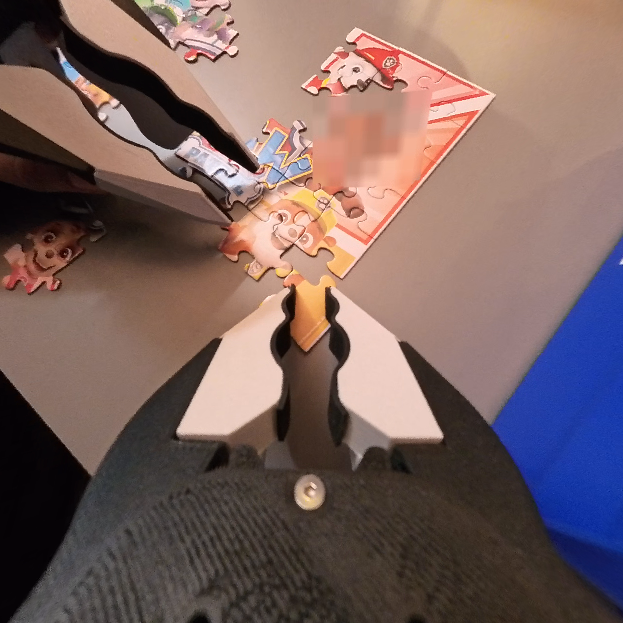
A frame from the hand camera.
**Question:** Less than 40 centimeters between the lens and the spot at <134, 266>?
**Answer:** yes

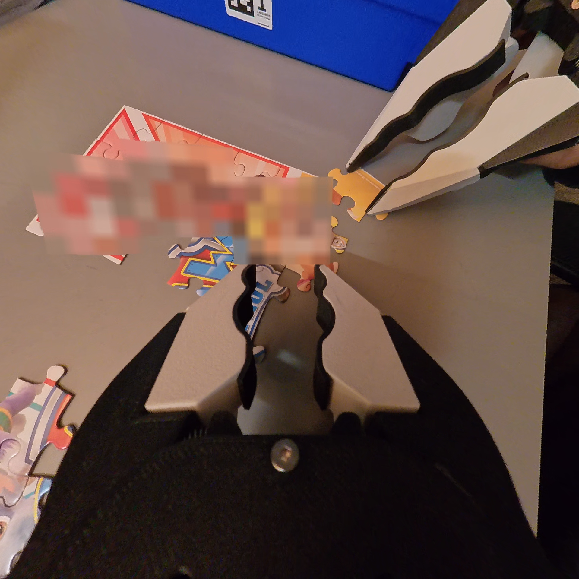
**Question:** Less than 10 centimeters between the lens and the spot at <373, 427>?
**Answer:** yes

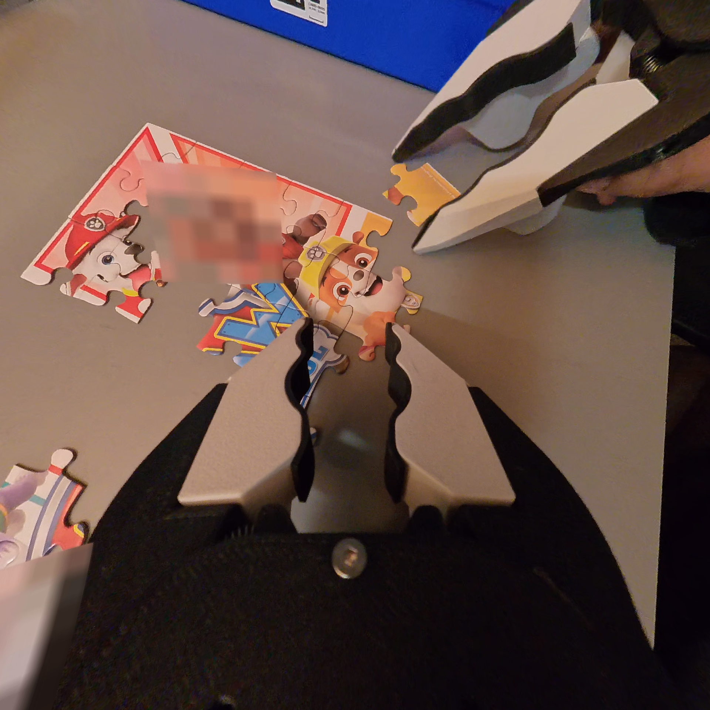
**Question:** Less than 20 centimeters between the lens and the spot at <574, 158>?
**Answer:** yes

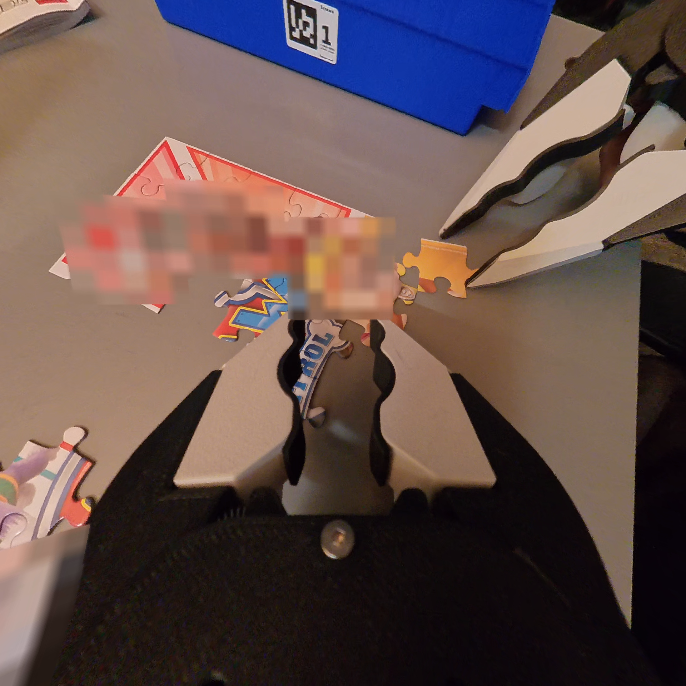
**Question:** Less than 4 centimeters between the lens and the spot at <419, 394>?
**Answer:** no

